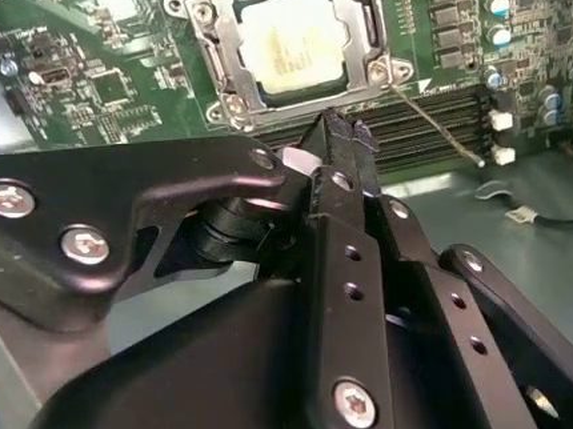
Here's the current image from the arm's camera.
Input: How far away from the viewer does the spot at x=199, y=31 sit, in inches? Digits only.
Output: 9.1
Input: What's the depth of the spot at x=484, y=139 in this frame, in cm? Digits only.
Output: 25.4
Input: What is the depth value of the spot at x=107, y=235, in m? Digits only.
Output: 0.074
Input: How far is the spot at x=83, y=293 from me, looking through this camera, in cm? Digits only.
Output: 6.7
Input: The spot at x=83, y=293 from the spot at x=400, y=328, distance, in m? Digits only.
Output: 0.052
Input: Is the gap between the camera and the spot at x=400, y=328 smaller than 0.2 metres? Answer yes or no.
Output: Yes
